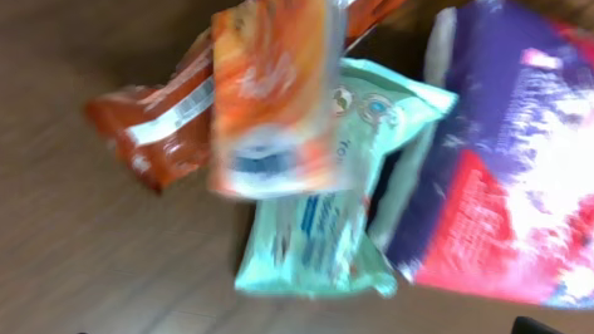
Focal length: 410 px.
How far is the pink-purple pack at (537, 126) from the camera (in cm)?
19.1
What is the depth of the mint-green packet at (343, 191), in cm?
18.5
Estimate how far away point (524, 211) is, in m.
0.184
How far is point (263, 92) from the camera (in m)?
0.152
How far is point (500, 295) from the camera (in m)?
0.194
